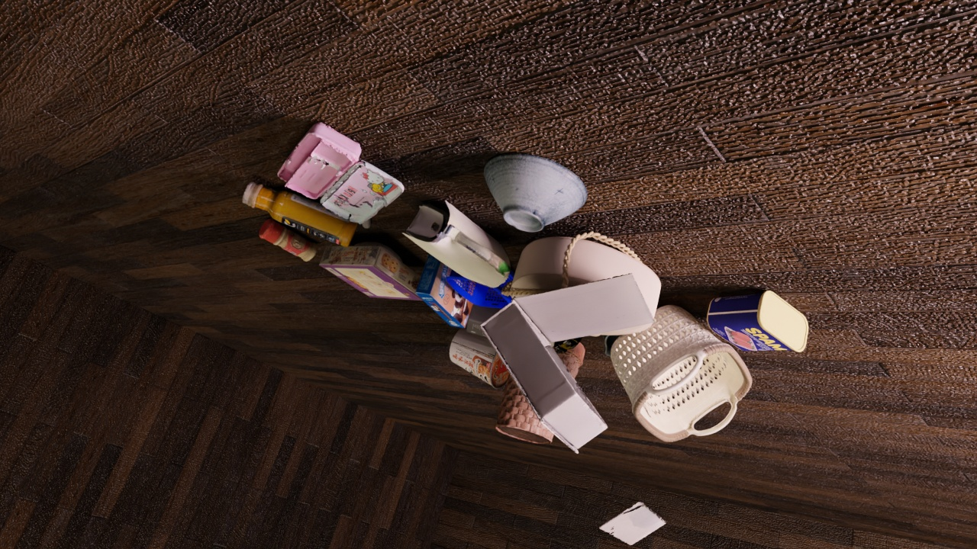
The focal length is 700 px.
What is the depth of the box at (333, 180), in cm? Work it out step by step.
Edge pixels: (295, 147), (391, 203)
Real size ≈ 16.1 cm
Size in the image = √((391 - 295)² + (203 - 147)²) = 111 px
Distance from the camera = focal length · real size / size in the image = 700 · 16.1 / 111 = 101.5 cm
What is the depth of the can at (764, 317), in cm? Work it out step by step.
Edge pixels: (706, 320), (808, 322)
Real size ≈ 14.9 cm
Size in the image = √((808 - 706)² + (322 - 320)²) = 102 px
Distance from the camera = focal length · real size / size in the image = 700 · 14.9 / 102 = 102.3 cm
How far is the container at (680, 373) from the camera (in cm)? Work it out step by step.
Edge pixels: (656, 312), (732, 419)
Real size ≈ 21.3 cm
Size in the image = √((732 - 656)² + (419 - 312)²) = 131 px
Distance from the camera = focal length · real size / size in the image = 700 · 21.3 / 131 = 113.8 cm
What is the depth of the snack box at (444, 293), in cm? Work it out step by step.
Edge pixels: (422, 271), (469, 315)
Real size ≈ 11.5 cm
Size in the image = √((469 - 422)² + (315 - 271)²) = 64 px
Distance from the camera = focal length · real size / size in the image = 700 · 11.5 / 64 = 125.8 cm
